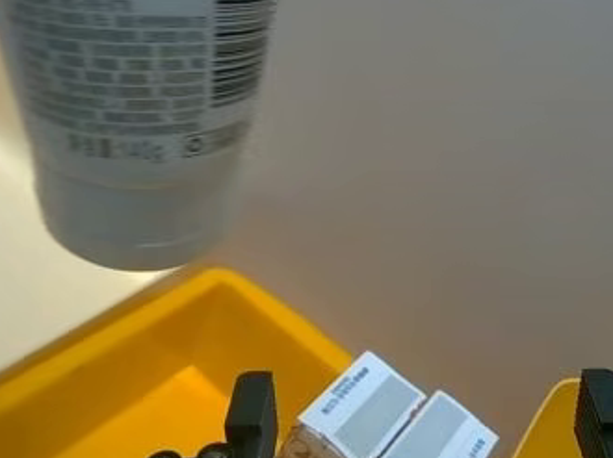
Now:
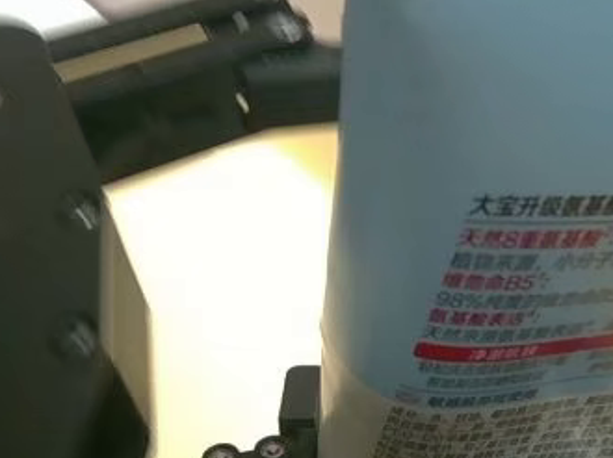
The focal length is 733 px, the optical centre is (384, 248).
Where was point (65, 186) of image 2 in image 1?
out of view
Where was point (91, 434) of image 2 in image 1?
on the gripper
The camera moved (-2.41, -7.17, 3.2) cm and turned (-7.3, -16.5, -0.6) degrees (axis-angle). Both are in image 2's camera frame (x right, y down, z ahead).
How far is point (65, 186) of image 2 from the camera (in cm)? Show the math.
Match in image 1: out of view, so can't triangulate
Estimated depth ~ 8.2 cm
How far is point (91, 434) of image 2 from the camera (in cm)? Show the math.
Match in image 1: it moves with the camera, so can't triangulate
Estimated depth ~ 6.7 cm
